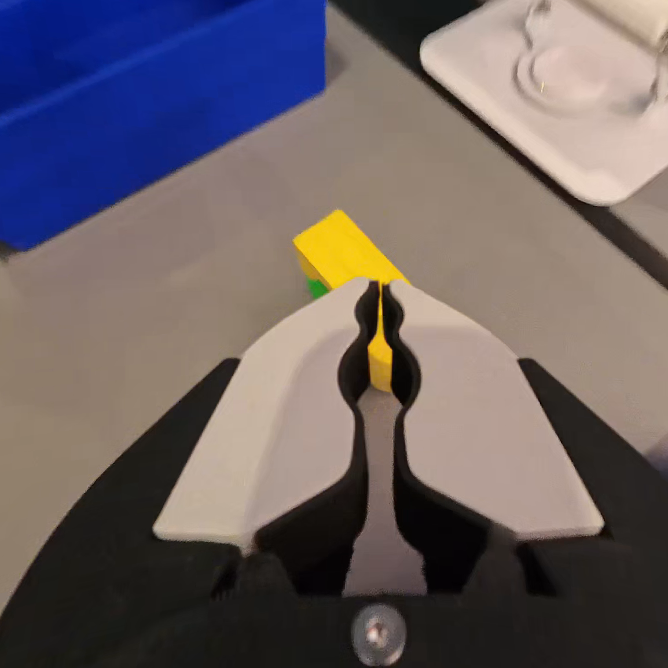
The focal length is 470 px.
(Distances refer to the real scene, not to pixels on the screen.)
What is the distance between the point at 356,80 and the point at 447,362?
378mm

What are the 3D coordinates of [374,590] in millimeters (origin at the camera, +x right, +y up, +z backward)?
(23, -137, -257)

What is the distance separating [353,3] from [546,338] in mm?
372

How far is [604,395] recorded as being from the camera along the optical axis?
0.911ft

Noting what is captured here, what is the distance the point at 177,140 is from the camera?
0.351 meters

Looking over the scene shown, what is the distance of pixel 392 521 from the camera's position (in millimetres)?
268

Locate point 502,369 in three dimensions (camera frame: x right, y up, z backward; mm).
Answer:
(34, -7, -91)

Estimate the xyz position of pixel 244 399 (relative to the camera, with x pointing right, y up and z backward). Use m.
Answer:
(-0.016, -0.012, -0.090)

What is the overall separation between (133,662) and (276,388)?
4.6cm

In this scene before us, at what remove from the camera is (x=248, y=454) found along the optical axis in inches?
3.10

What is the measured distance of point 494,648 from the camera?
0.162ft

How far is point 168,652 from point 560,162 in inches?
15.11

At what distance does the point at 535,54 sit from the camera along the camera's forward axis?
1.241 ft

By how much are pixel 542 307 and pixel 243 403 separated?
0.268 m

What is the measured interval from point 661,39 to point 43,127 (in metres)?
0.336

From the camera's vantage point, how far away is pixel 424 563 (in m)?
0.256

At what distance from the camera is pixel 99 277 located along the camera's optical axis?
1.135 ft

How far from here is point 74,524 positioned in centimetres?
7.1
